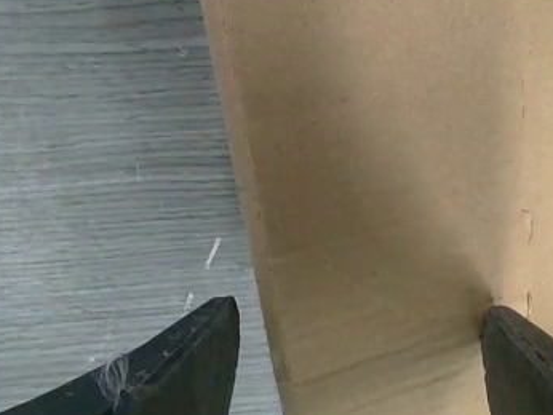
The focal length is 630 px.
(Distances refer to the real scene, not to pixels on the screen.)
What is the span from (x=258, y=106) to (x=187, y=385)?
0.05 m

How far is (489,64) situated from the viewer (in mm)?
138

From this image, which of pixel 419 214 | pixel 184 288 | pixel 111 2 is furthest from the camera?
pixel 184 288

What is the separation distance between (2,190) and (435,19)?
0.12m

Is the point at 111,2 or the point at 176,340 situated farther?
the point at 111,2

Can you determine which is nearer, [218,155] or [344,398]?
[344,398]

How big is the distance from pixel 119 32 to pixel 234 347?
0.282 feet

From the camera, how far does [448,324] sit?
0.476 feet

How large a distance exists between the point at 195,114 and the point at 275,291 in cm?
6.5

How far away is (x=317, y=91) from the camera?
0.415 feet

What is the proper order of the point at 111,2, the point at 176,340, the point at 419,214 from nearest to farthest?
the point at 176,340, the point at 419,214, the point at 111,2

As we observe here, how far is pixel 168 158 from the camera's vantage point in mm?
181

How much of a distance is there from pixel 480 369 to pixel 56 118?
0.13m

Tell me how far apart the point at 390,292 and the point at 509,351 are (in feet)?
0.11

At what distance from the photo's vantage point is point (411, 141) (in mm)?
135

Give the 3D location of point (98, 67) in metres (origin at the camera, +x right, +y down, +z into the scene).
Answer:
(-0.046, -0.036, 0.172)

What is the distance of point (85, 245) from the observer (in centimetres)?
18.7

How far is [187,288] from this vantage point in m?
0.19

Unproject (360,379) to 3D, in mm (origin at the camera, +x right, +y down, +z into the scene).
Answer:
(19, 40, 141)

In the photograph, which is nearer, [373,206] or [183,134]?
[373,206]

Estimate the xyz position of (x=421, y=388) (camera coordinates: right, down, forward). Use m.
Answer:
(0.035, 0.044, 0.146)

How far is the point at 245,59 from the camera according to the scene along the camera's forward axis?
12.2cm

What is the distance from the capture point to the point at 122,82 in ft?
0.57
